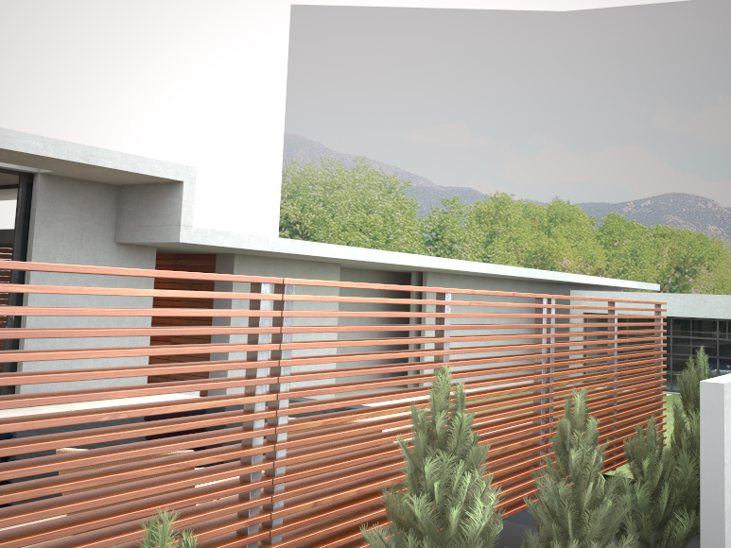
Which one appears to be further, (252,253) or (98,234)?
(252,253)

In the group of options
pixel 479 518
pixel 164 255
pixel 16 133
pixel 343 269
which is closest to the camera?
pixel 479 518

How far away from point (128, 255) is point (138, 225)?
767 millimetres

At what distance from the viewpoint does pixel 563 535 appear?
5.76 metres

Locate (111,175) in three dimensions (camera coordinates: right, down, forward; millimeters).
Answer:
(-3723, -1448, 12215)

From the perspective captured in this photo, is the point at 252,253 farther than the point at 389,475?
Yes

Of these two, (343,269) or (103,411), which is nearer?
(103,411)

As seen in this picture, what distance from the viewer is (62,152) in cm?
1084

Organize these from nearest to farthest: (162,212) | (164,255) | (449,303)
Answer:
(449,303)
(162,212)
(164,255)

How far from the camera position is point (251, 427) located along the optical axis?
4.32m

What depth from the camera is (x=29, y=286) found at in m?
3.21

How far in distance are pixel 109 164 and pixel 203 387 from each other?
8.22 meters

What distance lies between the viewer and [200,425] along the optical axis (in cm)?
396

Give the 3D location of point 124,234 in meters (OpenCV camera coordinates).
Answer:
(-3.81, -0.63, 13.26)

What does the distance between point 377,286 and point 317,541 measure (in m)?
1.49

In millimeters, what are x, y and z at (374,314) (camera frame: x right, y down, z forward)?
(52, 241, 5115)

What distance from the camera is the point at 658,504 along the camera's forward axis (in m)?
7.20

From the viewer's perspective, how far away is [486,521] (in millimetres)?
4152

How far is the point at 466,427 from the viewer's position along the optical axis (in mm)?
4193

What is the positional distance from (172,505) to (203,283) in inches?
530

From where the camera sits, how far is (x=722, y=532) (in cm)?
653

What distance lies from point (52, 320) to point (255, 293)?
9216 mm

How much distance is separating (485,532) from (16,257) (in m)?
9.91
